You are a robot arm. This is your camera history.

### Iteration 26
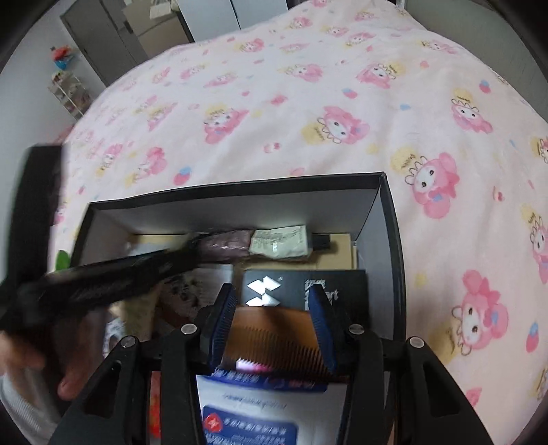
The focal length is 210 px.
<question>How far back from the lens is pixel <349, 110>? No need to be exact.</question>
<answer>0.26 m, roughly.</answer>
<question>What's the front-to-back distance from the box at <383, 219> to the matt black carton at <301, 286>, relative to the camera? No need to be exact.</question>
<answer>The gap is 0.04 m.</answer>

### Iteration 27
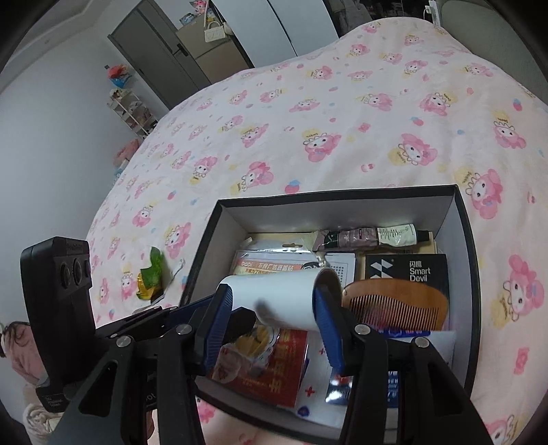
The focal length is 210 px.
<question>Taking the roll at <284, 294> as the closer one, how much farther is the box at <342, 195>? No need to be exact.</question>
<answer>by 0.08 m</answer>
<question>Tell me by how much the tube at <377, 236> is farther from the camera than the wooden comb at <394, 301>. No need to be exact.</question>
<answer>Around 0.05 m, I think.</answer>
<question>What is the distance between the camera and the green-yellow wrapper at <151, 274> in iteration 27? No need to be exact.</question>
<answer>I'd say 0.36 m.</answer>

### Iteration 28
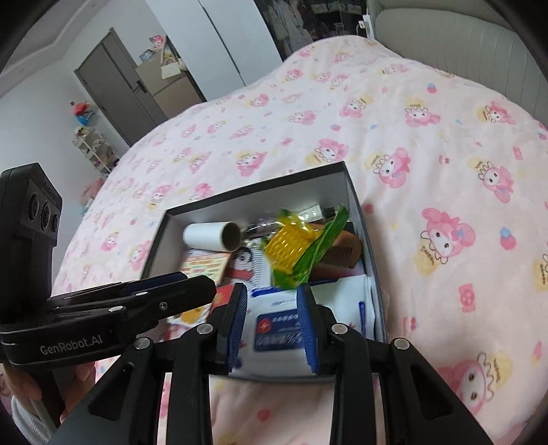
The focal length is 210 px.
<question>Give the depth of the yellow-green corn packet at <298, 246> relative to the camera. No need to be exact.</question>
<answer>Estimated at 0.22 m.</answer>
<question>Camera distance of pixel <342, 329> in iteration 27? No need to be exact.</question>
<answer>I'd estimate 0.08 m.</answer>
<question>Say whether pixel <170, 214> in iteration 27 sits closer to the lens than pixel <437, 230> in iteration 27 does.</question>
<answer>nope</answer>
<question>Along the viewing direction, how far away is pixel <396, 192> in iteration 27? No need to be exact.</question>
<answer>Maybe 0.18 m.</answer>
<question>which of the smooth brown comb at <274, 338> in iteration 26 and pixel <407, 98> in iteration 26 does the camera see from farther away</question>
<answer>Pixel <407, 98> in iteration 26 is farther.</answer>
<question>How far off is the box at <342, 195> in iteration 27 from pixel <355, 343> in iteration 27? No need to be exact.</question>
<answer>Approximately 0.17 m.</answer>
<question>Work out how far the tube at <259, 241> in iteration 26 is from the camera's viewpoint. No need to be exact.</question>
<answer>Estimated at 0.18 m.</answer>
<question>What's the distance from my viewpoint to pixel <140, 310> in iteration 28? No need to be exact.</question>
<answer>0.08 m from the camera.</answer>
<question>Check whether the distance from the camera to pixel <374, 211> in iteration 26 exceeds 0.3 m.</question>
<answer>nope</answer>
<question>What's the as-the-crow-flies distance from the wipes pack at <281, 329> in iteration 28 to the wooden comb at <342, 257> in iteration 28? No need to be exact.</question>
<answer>Estimated: 0.11 m.</answer>
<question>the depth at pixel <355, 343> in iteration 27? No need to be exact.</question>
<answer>About 0.07 m.</answer>
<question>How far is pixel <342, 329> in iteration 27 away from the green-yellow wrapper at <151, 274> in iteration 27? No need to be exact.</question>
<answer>Around 0.39 m, point to point.</answer>
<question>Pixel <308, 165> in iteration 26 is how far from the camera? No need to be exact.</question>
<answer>It's roughly 0.24 m from the lens.</answer>
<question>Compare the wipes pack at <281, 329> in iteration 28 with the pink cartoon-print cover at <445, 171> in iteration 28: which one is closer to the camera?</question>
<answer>The wipes pack, by the look of it.</answer>
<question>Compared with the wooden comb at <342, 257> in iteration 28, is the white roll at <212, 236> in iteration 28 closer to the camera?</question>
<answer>nope</answer>
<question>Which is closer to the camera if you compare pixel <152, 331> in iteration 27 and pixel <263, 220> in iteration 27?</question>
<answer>Pretty sure it's pixel <152, 331> in iteration 27.</answer>
